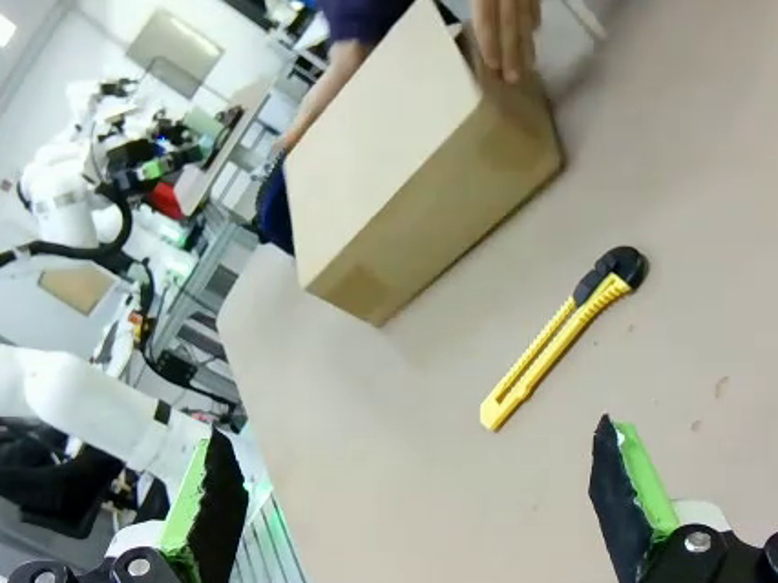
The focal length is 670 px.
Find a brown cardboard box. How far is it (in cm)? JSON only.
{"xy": [430, 148], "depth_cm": 50.3}
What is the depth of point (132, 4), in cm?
540.9
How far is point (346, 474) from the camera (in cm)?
53.4
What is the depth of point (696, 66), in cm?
43.6
